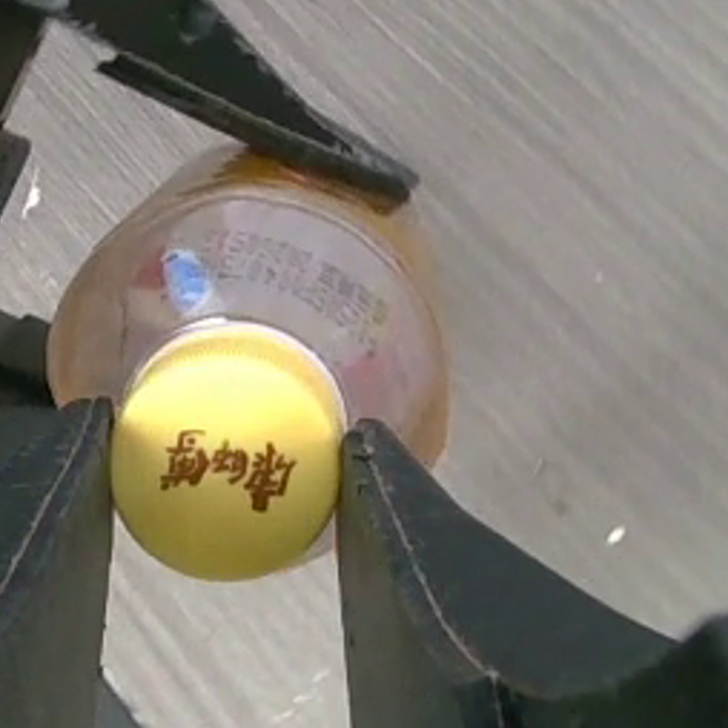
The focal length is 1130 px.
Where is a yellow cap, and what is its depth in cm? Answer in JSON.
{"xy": [230, 417], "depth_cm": 13.6}
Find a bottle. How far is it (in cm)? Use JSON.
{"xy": [213, 302], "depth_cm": 17.1}
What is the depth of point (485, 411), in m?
0.427
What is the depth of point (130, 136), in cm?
48.6
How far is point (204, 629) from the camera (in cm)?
44.3
